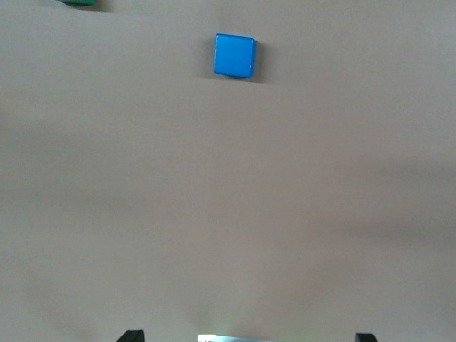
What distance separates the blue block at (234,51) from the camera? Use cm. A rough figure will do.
around 47cm
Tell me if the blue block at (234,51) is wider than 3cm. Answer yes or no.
yes
